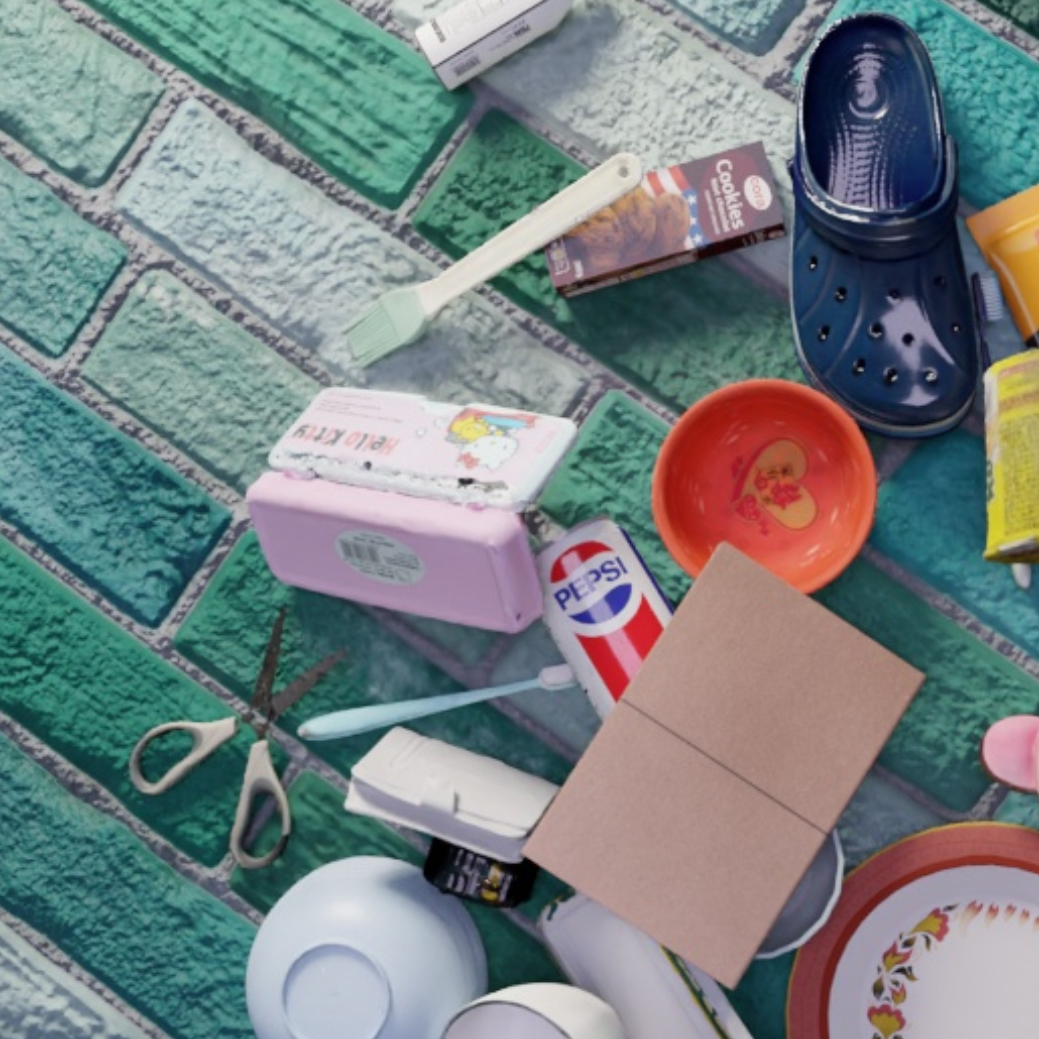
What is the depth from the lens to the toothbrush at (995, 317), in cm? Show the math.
Edge pixels: (982, 273), (1019, 590)
Real span across the line of sight ≈ 18.5 cm
Apparent span = √((1019 − 982)² + (590 − 273)²) = 319 px
Focal length ≈ 1850 px
Depth = focal length × real span / apparent span = 1850 × 18.5 / 319 = 107.3 cm
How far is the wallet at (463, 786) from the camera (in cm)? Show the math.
Edge pixels: (356, 763), (538, 822)
Real span across the line of sight ≈ 11.3 cm
Apparent span = √((538 − 356)² + (822 − 763)²) = 191 px
Depth = focal length × real span / apparent span = 1850 × 11.3 / 191 = 109.5 cm
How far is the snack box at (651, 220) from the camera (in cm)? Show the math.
Edge pixels: (546, 253), (778, 185)
Real span across the line of sight ≈ 14.5 cm
Apparent span = √((778 − 546)² + (253 − 185)²) = 242 px
Depth = focal length × real span / apparent span = 1850 × 14.5 / 242 = 110.8 cm
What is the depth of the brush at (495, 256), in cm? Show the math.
Edge pixels: (348, 350), (642, 170)
Real span across the line of sight ≈ 20.7 cm
Apparent span = √((642 − 348)² + (350 − 170)²) = 345 px
Depth = focal length × real span / apparent span = 1850 × 20.7 / 345 = 111.0 cm
